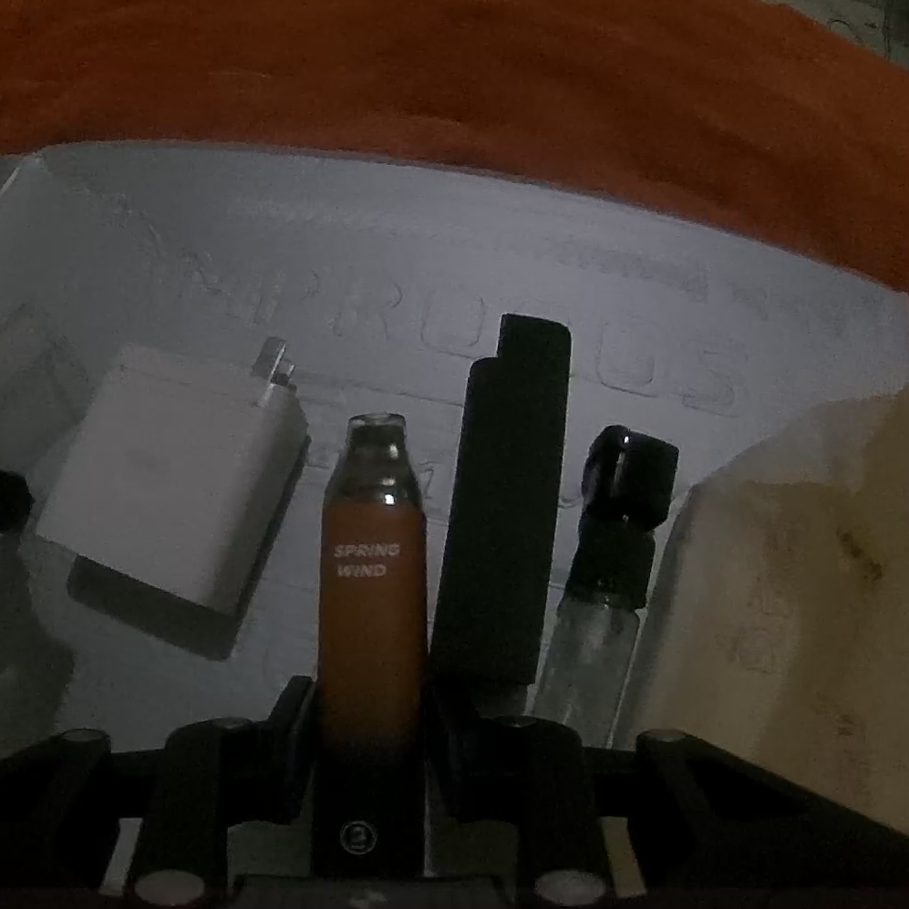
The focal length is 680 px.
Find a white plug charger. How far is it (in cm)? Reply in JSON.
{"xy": [183, 502], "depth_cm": 15.8}
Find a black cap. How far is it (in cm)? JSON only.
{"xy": [613, 562], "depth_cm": 15.3}
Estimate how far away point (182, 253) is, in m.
0.21
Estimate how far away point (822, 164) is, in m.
0.21
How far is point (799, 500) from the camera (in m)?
0.12
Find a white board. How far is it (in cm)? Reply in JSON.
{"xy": [466, 238], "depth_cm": 19.7}
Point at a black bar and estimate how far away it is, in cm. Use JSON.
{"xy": [507, 511], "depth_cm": 15.5}
